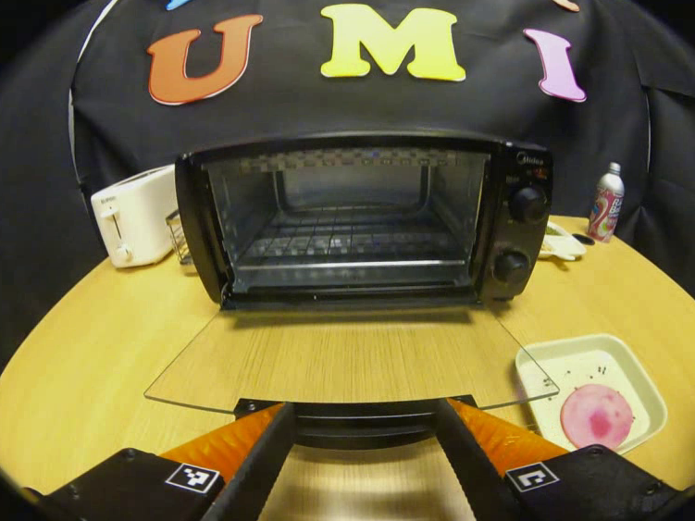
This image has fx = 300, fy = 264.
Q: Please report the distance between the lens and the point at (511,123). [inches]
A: 23.2 in
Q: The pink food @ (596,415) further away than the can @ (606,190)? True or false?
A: false
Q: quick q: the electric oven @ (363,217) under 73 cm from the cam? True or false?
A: true
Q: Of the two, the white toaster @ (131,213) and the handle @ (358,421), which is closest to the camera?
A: the handle
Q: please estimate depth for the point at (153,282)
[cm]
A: 38.7 cm
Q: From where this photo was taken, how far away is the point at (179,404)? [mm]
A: 199 mm
